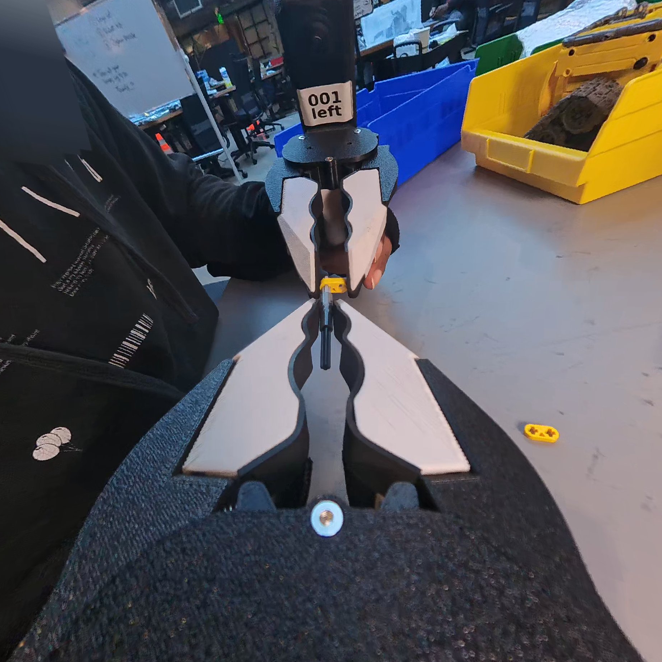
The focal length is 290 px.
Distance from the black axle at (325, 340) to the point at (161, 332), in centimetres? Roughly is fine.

Around 16 cm

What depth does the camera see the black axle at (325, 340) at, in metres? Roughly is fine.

Around 0.14 m

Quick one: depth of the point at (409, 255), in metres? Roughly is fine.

Around 0.32 m

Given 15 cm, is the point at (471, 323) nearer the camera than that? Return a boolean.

False

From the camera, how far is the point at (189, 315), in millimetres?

Around 277 mm

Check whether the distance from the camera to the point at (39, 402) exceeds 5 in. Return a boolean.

True

